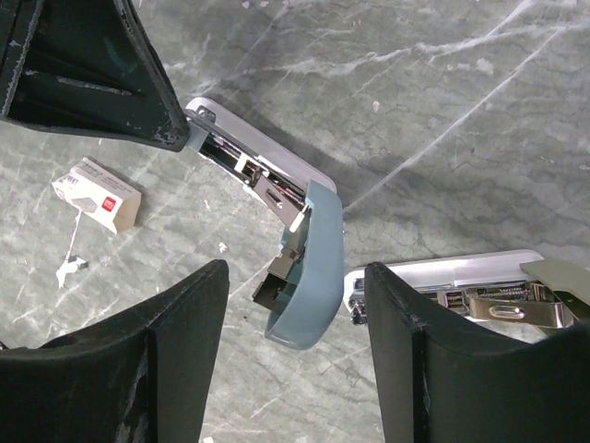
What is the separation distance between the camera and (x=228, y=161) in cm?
21.6

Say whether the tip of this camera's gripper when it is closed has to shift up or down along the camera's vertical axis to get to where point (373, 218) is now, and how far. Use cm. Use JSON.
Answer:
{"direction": "up", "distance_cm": 2.0}

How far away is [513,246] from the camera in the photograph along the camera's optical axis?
0.650ft

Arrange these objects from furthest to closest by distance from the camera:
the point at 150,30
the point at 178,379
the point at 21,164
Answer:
the point at 21,164, the point at 150,30, the point at 178,379

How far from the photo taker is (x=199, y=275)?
0.414 feet

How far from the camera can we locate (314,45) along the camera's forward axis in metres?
0.214

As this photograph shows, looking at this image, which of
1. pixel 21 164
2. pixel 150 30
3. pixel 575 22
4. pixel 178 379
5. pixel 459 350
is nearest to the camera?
pixel 459 350

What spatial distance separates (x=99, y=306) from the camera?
1.062ft

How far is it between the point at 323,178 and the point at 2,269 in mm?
314

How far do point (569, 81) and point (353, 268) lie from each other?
5.53 inches

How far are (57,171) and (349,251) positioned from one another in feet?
0.759

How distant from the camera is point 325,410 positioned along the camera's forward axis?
26.3 centimetres

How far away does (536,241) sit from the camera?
0.193m

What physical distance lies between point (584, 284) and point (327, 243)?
9.9 centimetres

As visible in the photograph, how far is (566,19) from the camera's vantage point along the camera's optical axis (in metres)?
0.169

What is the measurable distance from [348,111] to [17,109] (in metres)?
0.149

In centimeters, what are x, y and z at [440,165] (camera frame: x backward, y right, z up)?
(-20.3, 7.5, 2.9)

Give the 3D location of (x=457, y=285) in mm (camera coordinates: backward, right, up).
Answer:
(-185, 77, -30)

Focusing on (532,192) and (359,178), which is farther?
(359,178)

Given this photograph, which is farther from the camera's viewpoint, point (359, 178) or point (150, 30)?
point (150, 30)

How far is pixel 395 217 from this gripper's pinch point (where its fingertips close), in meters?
0.090

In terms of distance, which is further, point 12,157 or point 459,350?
point 12,157

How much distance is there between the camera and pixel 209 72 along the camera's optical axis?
24.1 cm

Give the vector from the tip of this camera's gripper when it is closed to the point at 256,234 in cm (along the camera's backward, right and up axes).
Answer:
(-10.4, -2.4, 1.0)

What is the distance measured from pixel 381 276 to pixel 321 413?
0.183 metres

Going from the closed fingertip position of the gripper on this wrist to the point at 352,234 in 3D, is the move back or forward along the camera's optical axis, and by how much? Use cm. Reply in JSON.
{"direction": "forward", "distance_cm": 8.0}

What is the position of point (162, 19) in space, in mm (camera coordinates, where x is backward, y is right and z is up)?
(-245, -80, 123)
